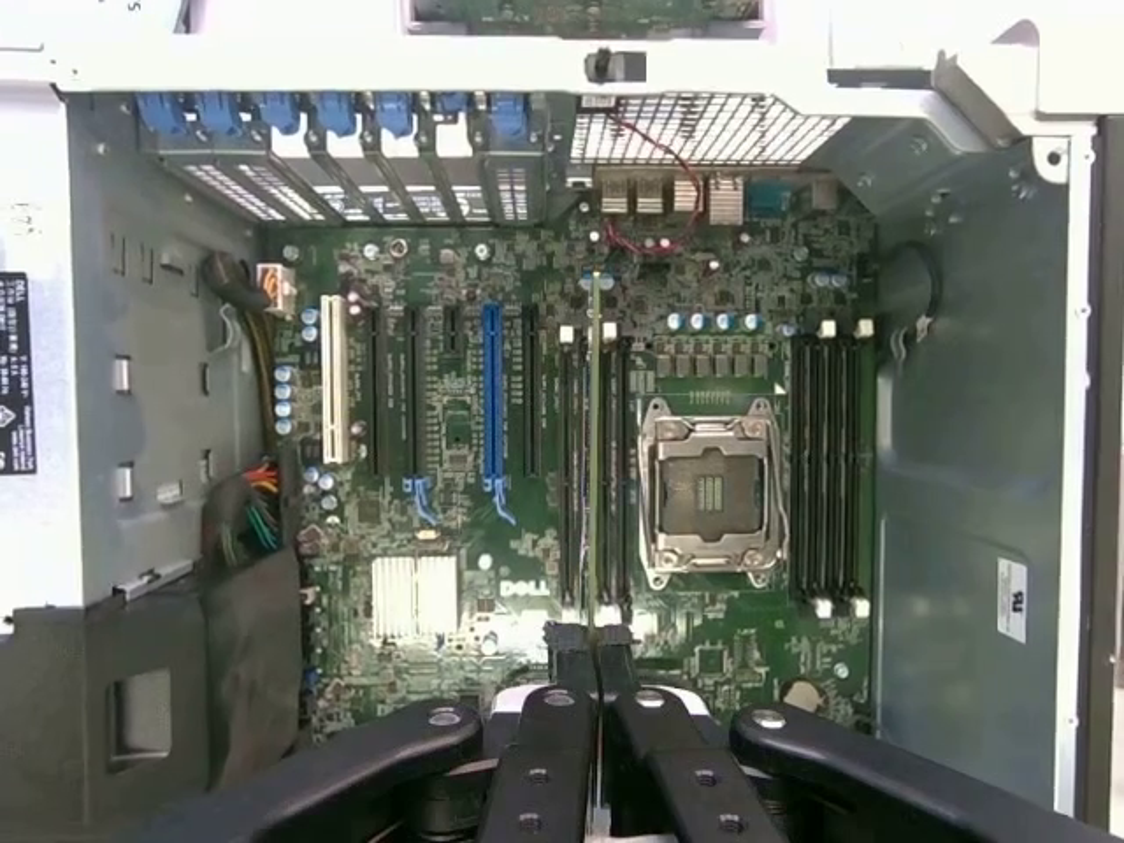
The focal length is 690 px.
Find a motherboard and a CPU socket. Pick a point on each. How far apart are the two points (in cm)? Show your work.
Motherboard: at (548, 422), depth ≈ 37.0 cm
CPU socket: at (712, 508), depth ≈ 37.3 cm
Gap across the image ≈ 9.9 cm
Depth gap = 37.3 - 37.0 = 0.3 cm
Straight-line distance = √(gap across the image² + depth gap²) = √(9.9² + 0.3²) = 9.9 cm
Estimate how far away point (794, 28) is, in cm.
38.6
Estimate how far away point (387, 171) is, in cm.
28.1
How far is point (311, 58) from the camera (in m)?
0.211
